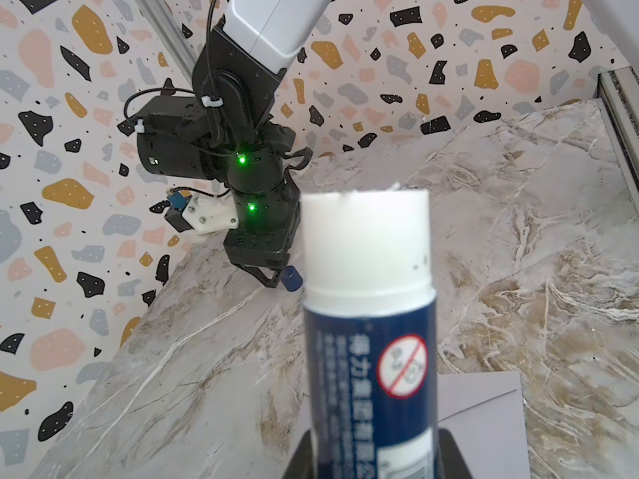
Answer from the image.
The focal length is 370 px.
The depth of point <564, 168> is forty-five centimetres.
Between point <556, 214> and point <542, 113>, the one more in the foreground is point <556, 214>.
In the depth comparison of point <78, 313> and point <382, 302>, the closer one is point <382, 302>.
In camera coordinates, point <543, 212> has a depth of forty-two centimetres.
The z-distance from the camera to point <36, 372> is fifty-six centimetres.
The real-world distance between point <382, 302> and point <543, 212> is approximately forty-five centimetres.
